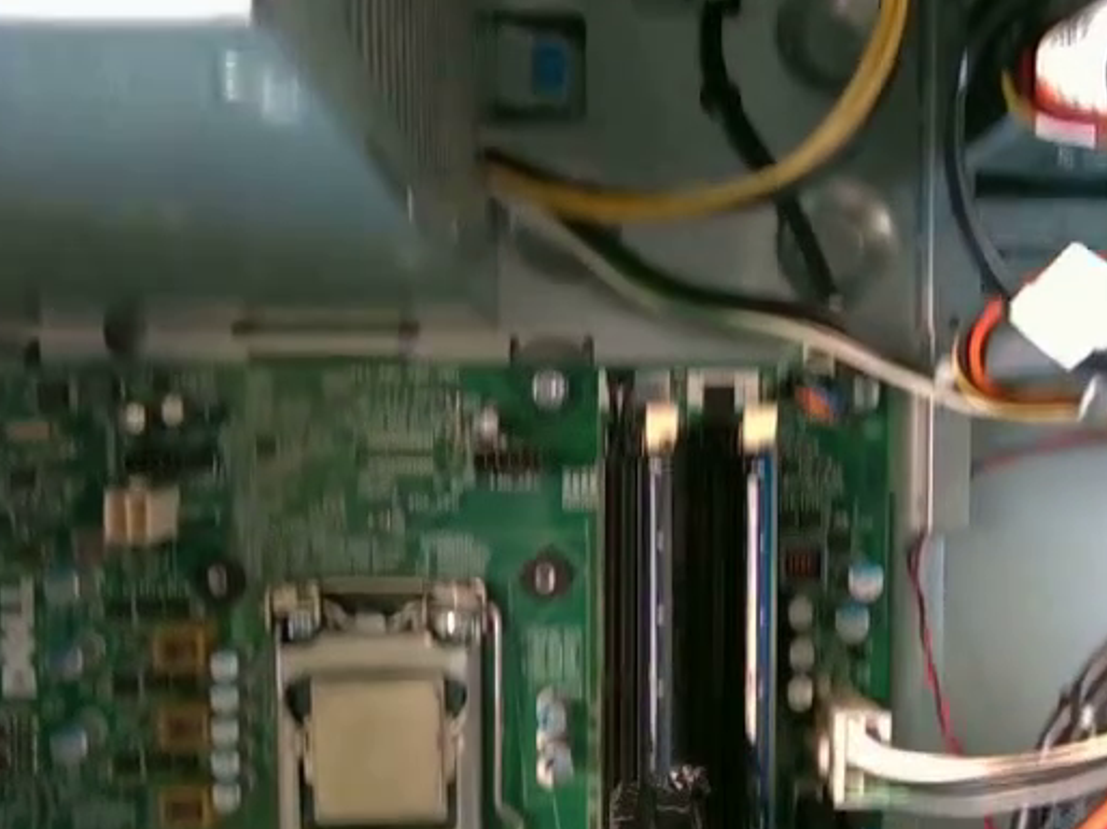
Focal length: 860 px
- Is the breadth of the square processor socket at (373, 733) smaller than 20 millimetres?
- No.
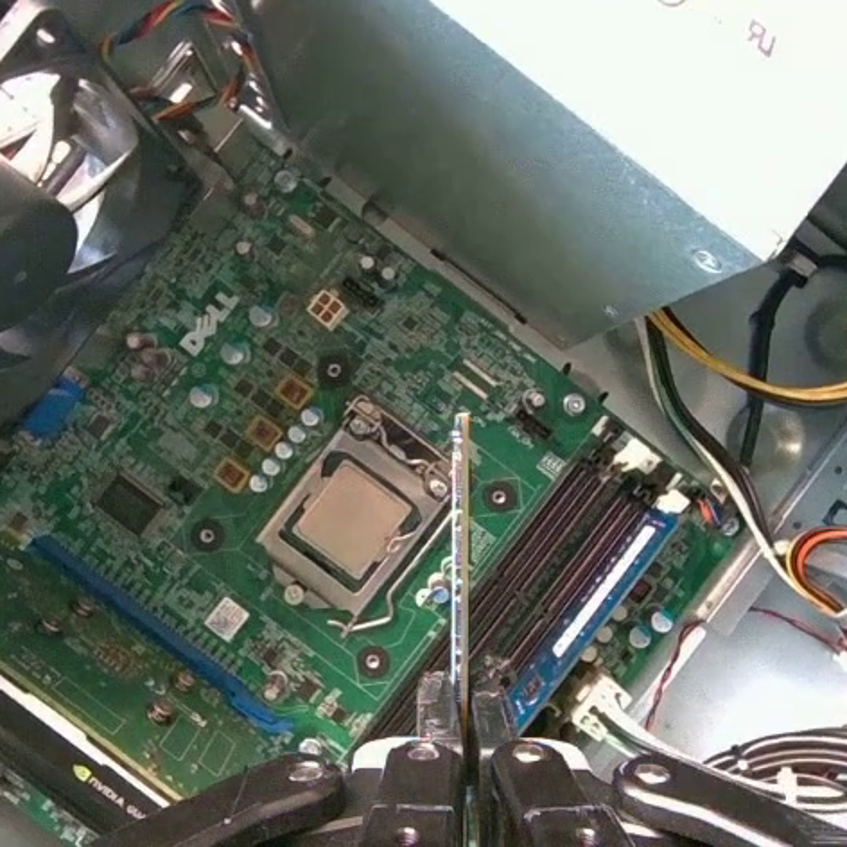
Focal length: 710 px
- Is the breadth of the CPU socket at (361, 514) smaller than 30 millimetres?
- No.
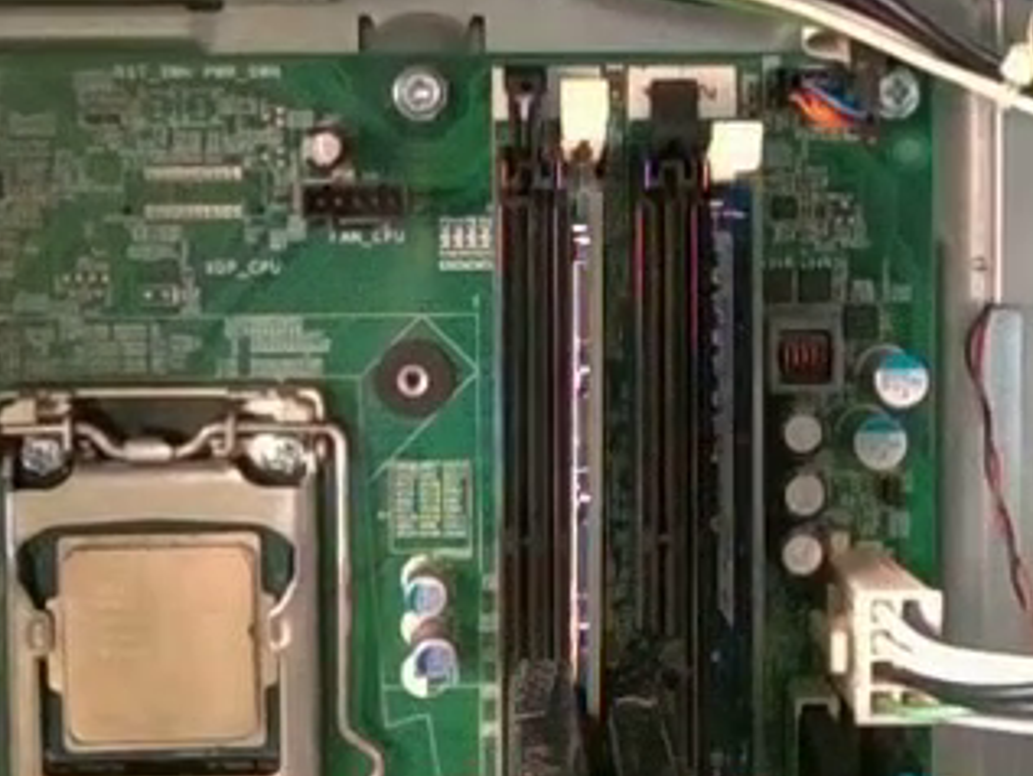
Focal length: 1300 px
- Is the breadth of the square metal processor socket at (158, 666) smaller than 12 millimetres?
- No.
